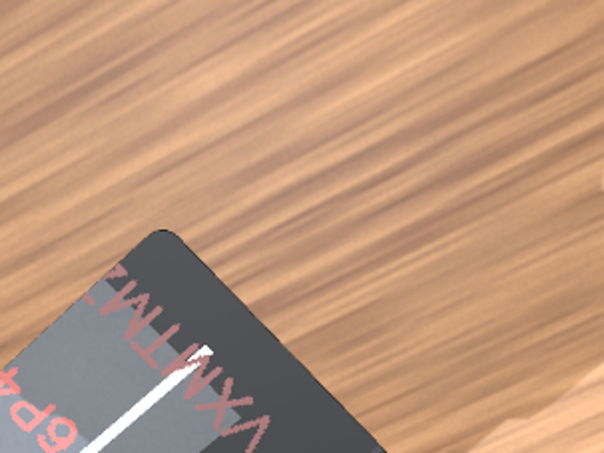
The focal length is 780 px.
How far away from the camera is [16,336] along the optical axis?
4.71 inches

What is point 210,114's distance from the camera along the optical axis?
112 mm

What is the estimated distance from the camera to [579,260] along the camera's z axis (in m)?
0.121

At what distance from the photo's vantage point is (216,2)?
4.27 inches

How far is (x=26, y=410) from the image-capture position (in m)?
0.122
